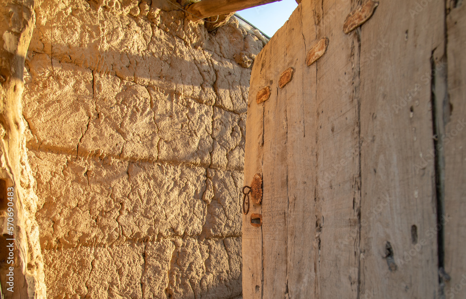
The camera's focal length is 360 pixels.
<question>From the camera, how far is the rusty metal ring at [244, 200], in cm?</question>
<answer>Approximately 107 centimeters</answer>
